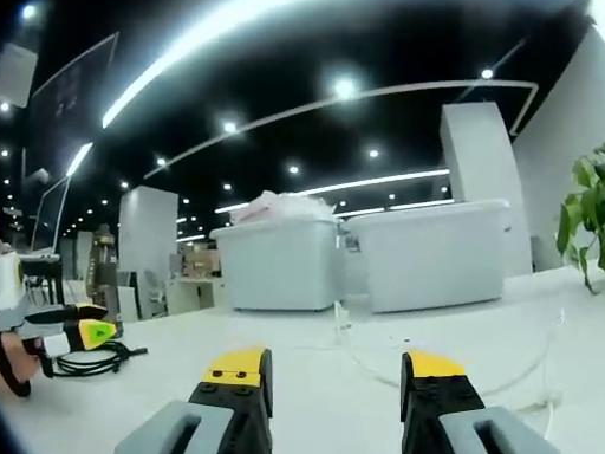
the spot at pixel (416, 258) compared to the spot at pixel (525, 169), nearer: spot at pixel (416, 258)
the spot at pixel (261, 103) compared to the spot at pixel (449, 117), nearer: spot at pixel (449, 117)
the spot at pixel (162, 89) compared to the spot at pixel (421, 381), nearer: spot at pixel (421, 381)
